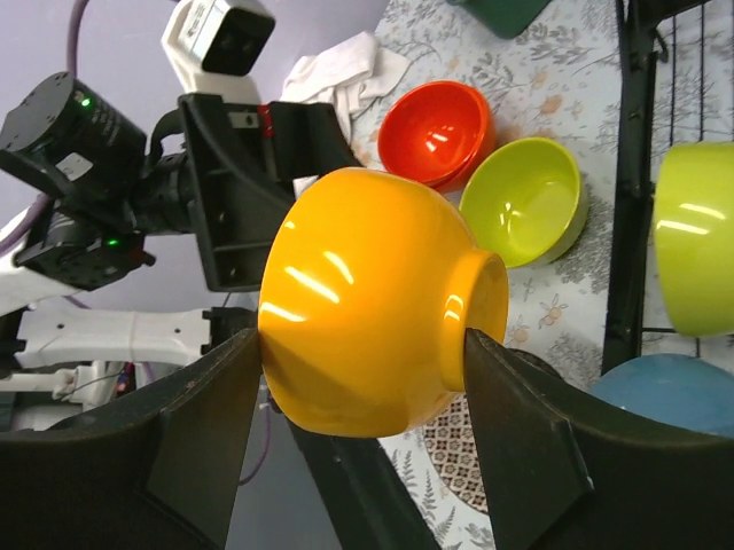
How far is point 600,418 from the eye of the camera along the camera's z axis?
75mm

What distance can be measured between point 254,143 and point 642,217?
0.26 m

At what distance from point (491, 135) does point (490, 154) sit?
1.7 centimetres

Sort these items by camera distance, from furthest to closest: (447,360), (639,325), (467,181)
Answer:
(467,181) > (639,325) > (447,360)

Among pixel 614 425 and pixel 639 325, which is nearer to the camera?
pixel 614 425

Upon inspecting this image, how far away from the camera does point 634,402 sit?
0.23 metres

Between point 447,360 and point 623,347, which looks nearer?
point 447,360

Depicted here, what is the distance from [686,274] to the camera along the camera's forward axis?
0.21 m

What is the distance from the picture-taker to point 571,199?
14.79 inches

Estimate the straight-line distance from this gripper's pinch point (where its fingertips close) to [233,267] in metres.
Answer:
0.12

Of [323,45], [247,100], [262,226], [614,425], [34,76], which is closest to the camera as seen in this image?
[614,425]

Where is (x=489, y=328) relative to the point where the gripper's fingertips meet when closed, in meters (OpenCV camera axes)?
(0.043, -0.003, 0.005)

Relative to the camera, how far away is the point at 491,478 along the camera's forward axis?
0.364ft

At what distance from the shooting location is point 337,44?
0.74 metres

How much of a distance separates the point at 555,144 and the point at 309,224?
28.5 cm

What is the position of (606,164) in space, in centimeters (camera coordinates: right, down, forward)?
(19.8, -9.6, 37.0)

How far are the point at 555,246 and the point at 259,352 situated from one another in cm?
27.2

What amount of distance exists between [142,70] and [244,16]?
19.60 inches

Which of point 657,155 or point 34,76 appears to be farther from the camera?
point 34,76

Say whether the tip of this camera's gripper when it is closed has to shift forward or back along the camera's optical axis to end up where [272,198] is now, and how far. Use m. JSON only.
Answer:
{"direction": "forward", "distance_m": 0.070}

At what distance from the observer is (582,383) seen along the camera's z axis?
345 millimetres

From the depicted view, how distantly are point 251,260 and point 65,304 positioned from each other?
0.38 metres

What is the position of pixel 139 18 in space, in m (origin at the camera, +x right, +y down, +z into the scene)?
(-0.310, -0.356, 0.606)

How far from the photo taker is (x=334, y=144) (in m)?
0.31

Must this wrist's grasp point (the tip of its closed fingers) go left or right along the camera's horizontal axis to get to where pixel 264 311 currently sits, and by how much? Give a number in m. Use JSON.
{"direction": "left", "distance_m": 0.030}

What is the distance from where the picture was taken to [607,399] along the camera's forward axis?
0.23 m

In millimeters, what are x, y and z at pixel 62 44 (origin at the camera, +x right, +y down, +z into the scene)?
(-401, -311, 586)
